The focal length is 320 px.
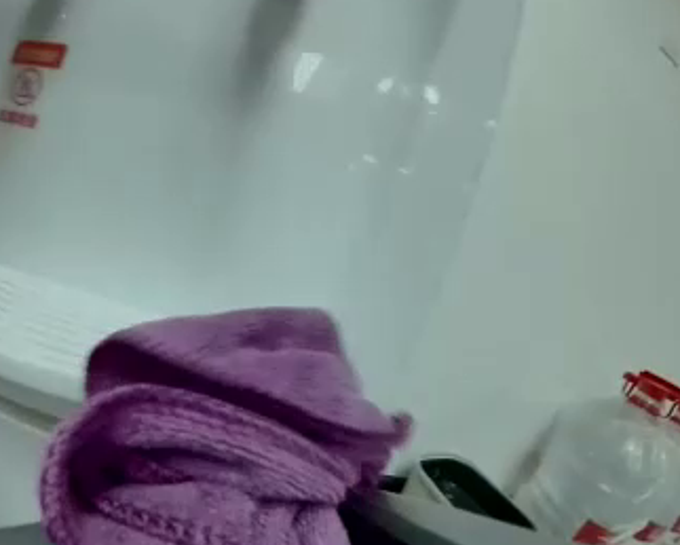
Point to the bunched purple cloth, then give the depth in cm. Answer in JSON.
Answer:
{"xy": [218, 484], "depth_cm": 6.5}

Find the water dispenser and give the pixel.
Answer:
(252, 117)

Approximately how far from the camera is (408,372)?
56.0cm

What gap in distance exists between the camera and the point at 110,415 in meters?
0.06

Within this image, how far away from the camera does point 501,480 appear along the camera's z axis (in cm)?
62.7

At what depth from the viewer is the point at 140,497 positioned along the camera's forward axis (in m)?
0.05

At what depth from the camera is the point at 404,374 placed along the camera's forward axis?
1.835 feet

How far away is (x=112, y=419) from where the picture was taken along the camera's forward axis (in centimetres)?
5.9
